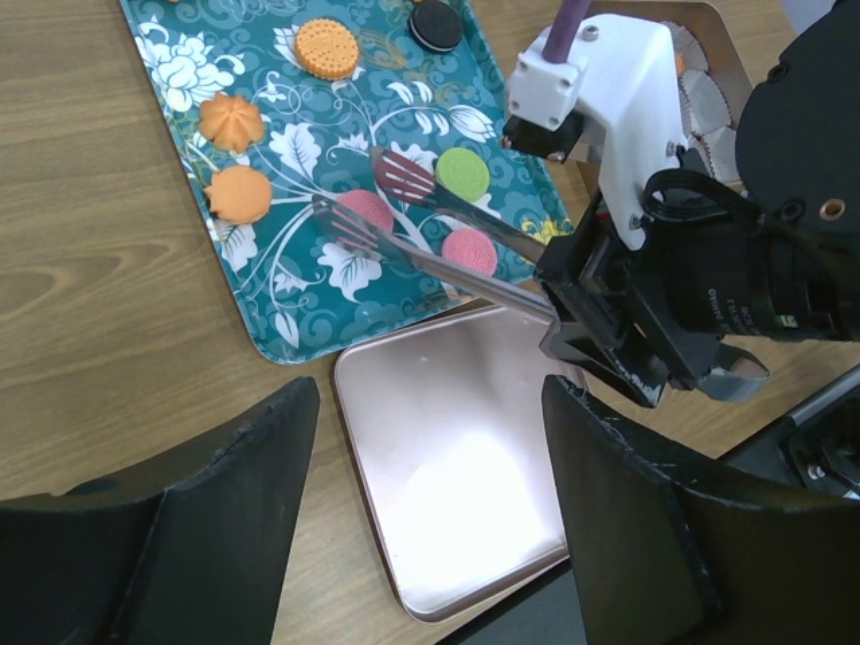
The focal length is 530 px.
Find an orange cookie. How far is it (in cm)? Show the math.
Position in the image: (327, 47)
Endpoints: (294, 49), (358, 49)
Size in the image = 358 - 294 = 64 px
True size: about 4.7 cm
Depth = focal length * true size / size in the image = 530 * 4.7 / 64 = 38.9 cm
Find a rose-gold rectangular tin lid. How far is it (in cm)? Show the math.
Position in the image: (440, 395)
Endpoints: (437, 320), (510, 585)
Size in the image = sqrt((510 - 437)^2 + (585 - 320)^2) = 275 px
True size: about 19.1 cm
Depth = focal length * true size / size in the image = 530 * 19.1 / 275 = 36.8 cm
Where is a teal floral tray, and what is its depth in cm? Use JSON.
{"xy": [312, 298], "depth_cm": 35.1}
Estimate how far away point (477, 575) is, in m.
0.351
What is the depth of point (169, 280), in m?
0.324
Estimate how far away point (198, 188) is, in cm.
33.1
